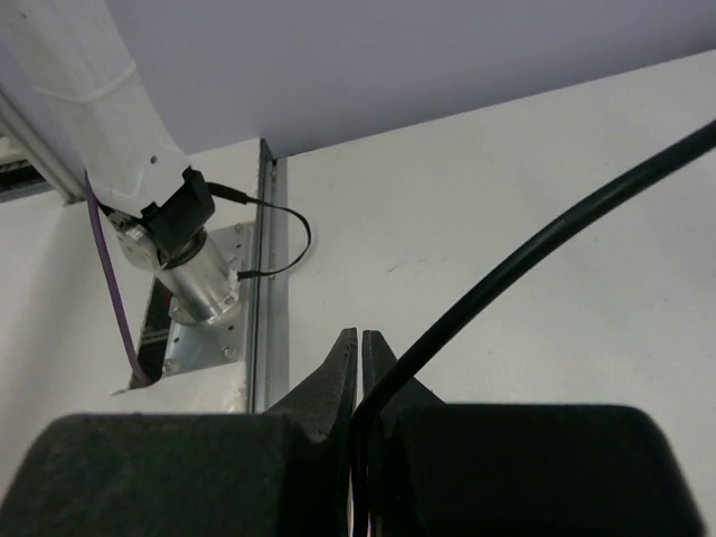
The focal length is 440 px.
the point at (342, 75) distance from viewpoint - 24 inches.
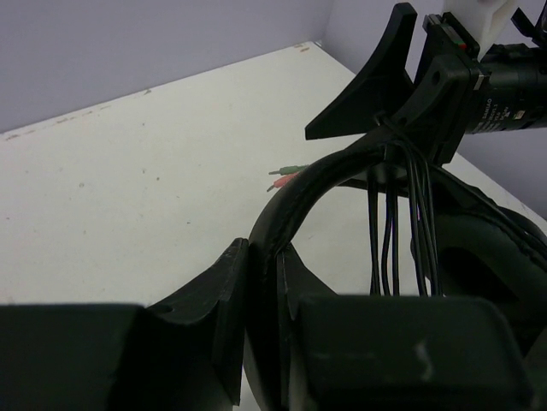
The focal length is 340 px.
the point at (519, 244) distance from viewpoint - 7 inches.
